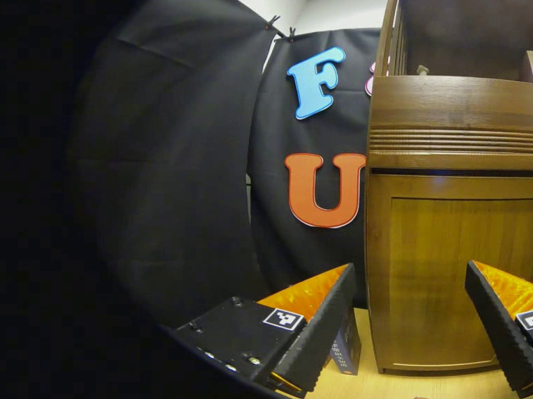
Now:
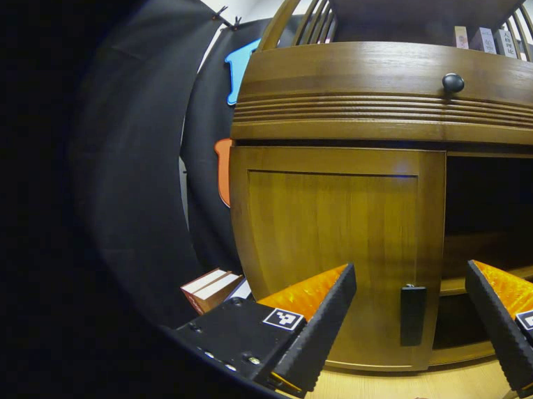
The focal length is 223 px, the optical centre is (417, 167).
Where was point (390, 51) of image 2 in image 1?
[506, 88]
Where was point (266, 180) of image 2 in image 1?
[410, 206]
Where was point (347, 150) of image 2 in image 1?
[490, 180]
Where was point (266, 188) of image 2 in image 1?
[411, 214]
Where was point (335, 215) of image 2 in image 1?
[475, 235]
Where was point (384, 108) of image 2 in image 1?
[517, 143]
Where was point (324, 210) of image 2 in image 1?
[465, 232]
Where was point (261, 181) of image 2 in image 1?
[406, 207]
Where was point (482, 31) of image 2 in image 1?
out of view
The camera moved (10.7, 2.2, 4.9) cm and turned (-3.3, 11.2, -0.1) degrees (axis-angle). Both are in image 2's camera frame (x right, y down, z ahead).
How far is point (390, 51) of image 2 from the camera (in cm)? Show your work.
Same point in image 1: (506, 88)
Lens distortion: too large to triangulate
Estimated depth ≈ 23.1 cm
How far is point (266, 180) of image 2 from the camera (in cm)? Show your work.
Same point in image 1: (410, 206)
Lens distortion: too large to triangulate
Estimated depth ≈ 20.3 cm
